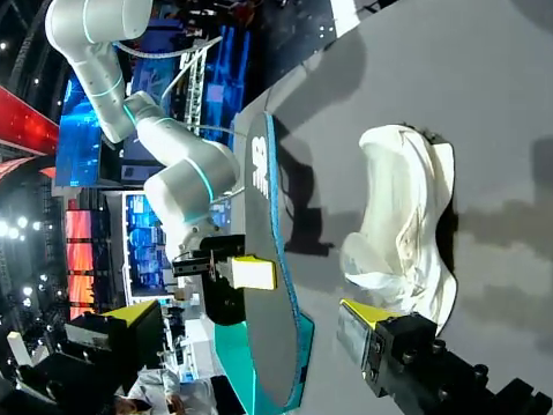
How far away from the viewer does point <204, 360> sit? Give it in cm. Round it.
400 centimeters.
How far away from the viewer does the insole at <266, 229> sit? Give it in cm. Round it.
19 centimeters.
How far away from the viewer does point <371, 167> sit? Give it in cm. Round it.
27 centimeters.
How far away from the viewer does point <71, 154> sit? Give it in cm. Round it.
169 centimeters.
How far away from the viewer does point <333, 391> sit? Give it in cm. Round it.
41 centimeters.
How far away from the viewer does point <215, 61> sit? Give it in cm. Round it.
231 centimeters.
